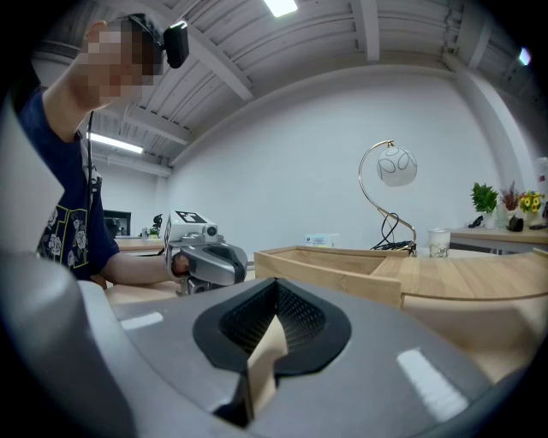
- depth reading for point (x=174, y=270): 16.3 centimeters
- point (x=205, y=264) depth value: 13.4 centimeters
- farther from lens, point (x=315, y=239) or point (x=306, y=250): point (x=315, y=239)
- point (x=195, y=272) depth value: 14.2 centimeters
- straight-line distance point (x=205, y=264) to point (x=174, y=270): 8.7 centimeters
